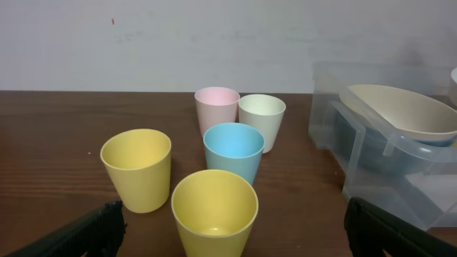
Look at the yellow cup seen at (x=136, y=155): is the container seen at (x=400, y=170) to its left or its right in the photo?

Right.

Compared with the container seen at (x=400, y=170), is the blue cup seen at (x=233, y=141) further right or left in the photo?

Left.

